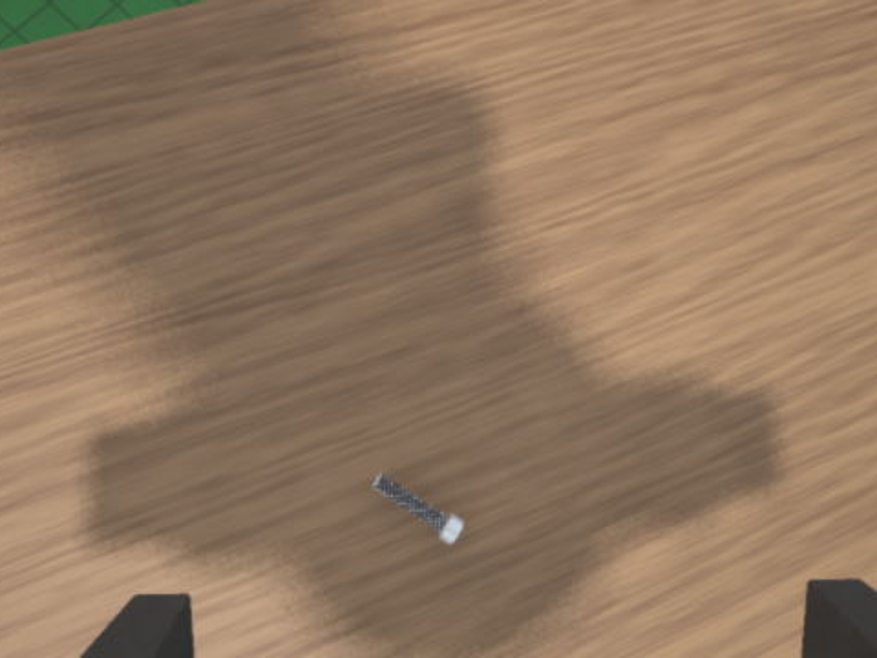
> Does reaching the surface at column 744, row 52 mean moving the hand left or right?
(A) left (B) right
(B)
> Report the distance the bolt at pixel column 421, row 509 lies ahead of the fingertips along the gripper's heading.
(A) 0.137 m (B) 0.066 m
(B)
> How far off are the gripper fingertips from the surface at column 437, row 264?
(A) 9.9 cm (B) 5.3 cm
(A)
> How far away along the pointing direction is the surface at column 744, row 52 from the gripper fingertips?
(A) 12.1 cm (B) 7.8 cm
(A)
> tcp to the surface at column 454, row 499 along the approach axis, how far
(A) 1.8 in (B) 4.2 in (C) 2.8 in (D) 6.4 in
(C)
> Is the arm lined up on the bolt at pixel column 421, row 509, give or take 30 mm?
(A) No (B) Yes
(B)
